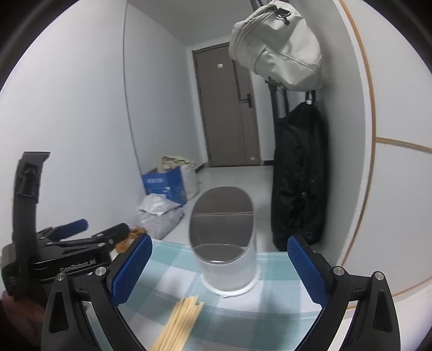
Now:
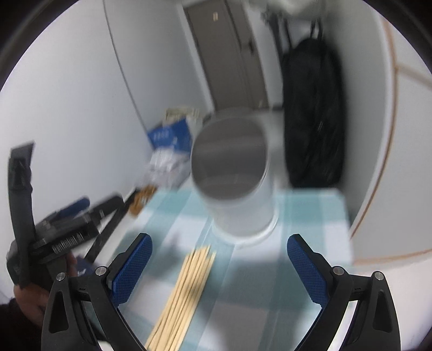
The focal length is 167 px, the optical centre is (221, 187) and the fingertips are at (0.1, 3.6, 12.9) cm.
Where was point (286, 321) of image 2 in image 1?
out of view
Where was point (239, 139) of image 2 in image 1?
[231, 211]
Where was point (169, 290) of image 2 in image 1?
[161, 329]
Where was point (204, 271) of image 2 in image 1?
[193, 315]
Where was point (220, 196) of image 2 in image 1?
[212, 258]
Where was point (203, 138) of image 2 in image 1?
[201, 206]
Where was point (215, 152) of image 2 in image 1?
[210, 220]
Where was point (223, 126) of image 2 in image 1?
[218, 197]
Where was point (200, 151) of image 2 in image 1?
[197, 219]
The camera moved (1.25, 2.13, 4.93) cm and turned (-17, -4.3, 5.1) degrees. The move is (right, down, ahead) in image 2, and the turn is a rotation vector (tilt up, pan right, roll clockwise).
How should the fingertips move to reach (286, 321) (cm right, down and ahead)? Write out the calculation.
Same point in image 1: out of view, so can't triangulate
Estimated depth ≈ 14.1 cm
Right of the camera ≈ 7.9 cm
Down from the camera ≈ 16.2 cm
Offset = (right, down, depth) - fingertips = (7.9, 16.2, 14.1) - (0.1, 3.6, 12.9) = (7.8, 12.6, 1.2) cm
Between the fingers? no
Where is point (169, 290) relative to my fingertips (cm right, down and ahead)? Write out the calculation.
Same point in image 1: (161, 329)
Lens distortion: too large to triangulate
Estimated depth ≈ 21.2 cm
Right of the camera ≈ -7.9 cm
Down from the camera ≈ 15.8 cm
Offset = (right, down, depth) - fingertips = (-7.9, 15.8, 21.2) - (0.1, 3.6, 12.9) = (-8.0, 12.2, 8.3) cm
Between the fingers? no
